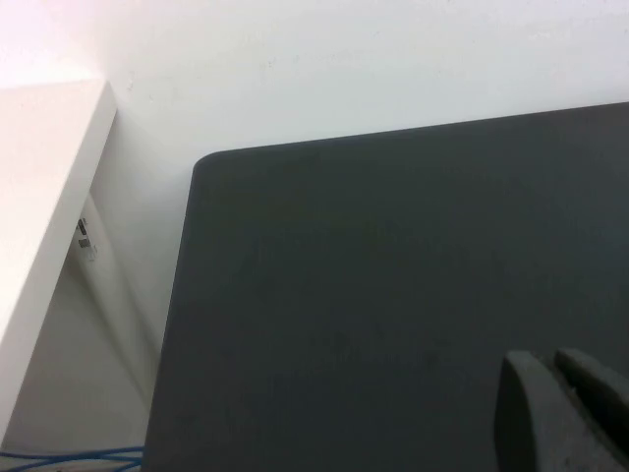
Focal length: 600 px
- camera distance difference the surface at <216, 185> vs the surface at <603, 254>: 12 centimetres
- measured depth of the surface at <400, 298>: 45 centimetres
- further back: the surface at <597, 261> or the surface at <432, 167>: the surface at <432, 167>
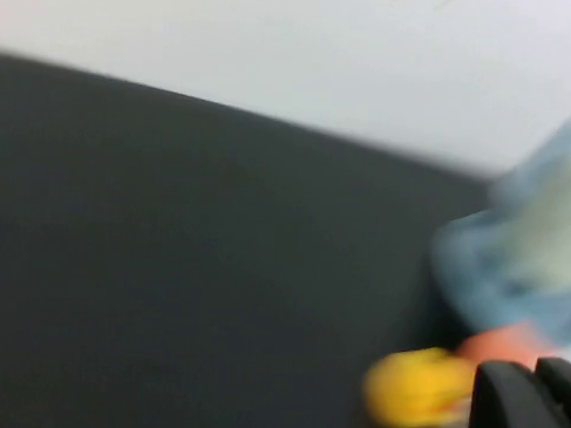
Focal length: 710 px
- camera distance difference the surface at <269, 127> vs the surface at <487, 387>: 55 centimetres
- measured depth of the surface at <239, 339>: 43 centimetres
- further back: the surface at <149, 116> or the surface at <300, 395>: the surface at <149, 116>
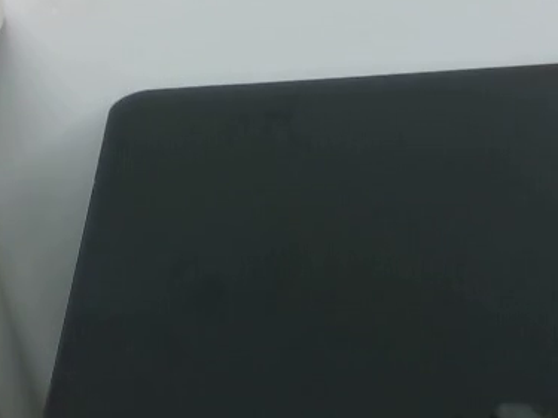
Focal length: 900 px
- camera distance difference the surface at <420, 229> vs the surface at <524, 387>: 9 centimetres
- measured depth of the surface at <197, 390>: 42 centimetres
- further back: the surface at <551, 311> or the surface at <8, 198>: the surface at <8, 198>
